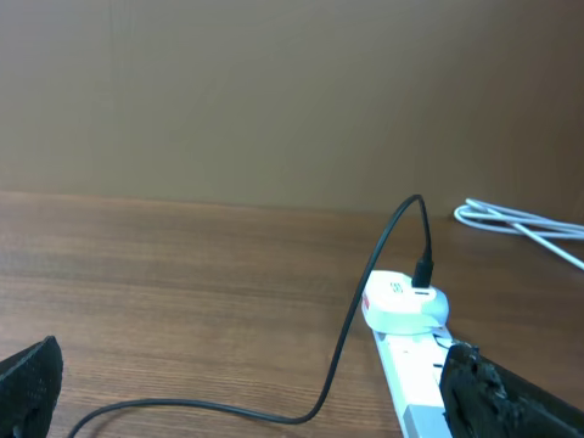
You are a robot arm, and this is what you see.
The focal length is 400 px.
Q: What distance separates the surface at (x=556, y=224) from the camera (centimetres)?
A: 62.3 centimetres
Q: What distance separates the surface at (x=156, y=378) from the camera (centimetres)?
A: 30.8 centimetres
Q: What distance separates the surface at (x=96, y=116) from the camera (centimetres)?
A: 55.9 centimetres
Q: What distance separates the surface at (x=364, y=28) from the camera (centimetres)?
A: 53.3 centimetres
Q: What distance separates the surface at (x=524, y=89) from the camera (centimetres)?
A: 58.2 centimetres
